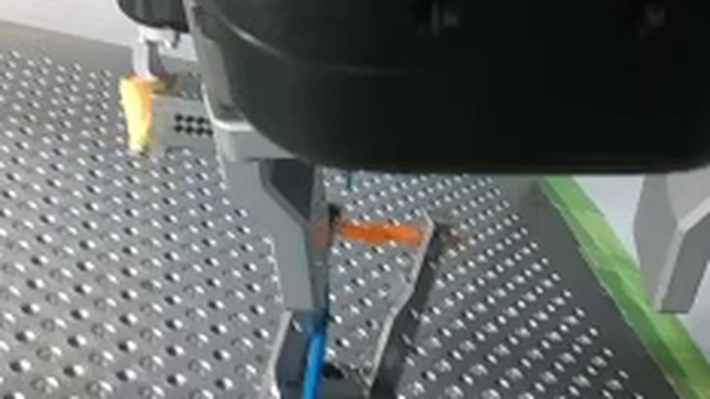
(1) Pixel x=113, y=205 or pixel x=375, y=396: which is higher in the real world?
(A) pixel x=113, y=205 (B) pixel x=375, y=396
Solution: B
